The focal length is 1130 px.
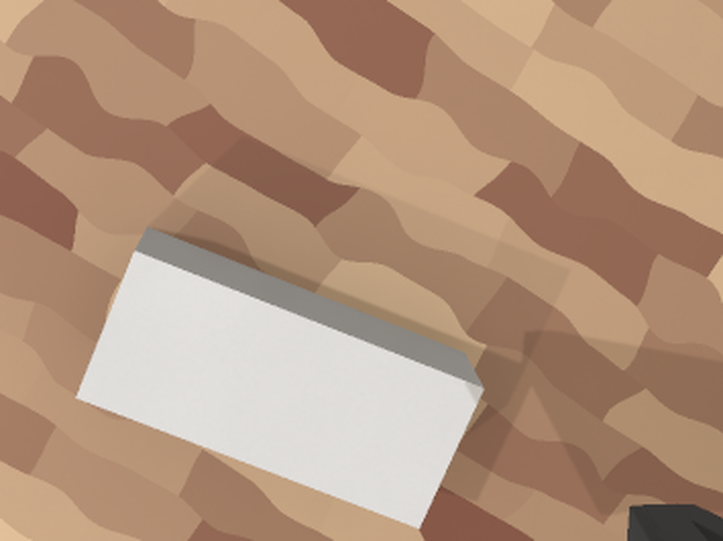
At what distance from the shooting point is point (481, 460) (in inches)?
9.59

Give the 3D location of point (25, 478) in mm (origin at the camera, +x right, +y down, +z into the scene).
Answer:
(-71, 44, 237)

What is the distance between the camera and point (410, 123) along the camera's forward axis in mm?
225

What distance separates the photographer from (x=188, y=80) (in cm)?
22.0

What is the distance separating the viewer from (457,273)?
0.234 m

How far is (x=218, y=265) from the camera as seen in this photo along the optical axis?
8.69 inches

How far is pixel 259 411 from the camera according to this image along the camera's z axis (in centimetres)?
21.4

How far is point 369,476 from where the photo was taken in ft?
0.718

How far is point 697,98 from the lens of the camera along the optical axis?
229 mm
